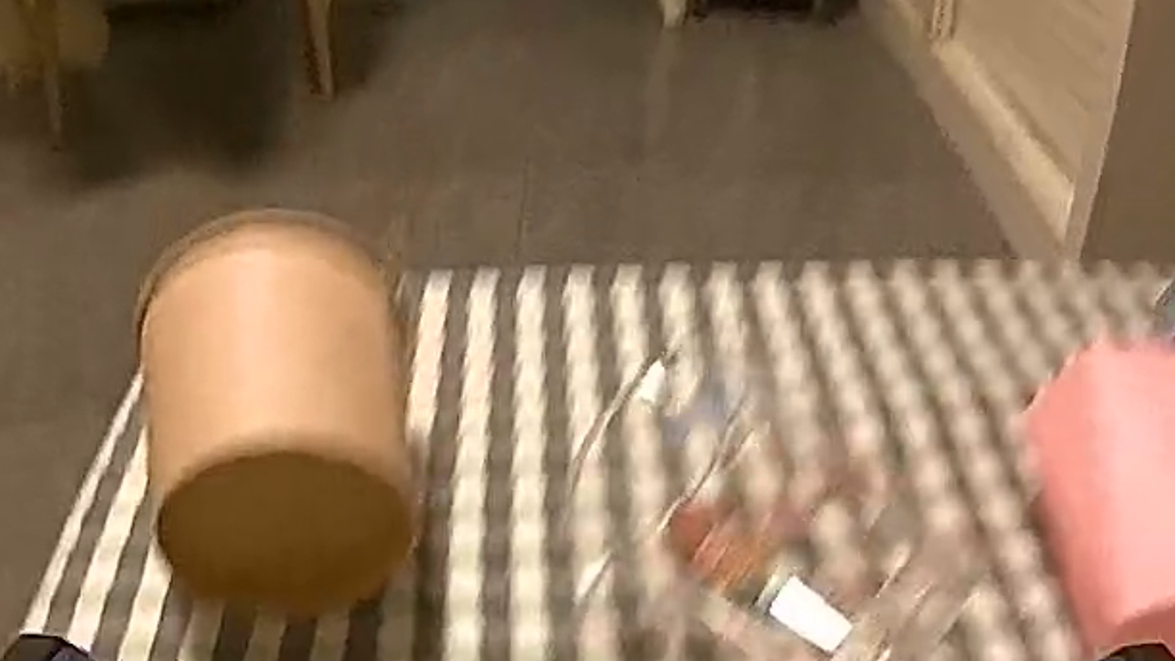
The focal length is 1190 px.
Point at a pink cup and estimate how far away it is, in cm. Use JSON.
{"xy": [1151, 529], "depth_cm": 28.0}
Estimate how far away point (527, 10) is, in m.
2.238
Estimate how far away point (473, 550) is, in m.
0.345
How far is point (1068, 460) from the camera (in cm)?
31.7
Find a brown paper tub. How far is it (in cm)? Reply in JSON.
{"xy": [275, 425], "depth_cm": 28.5}
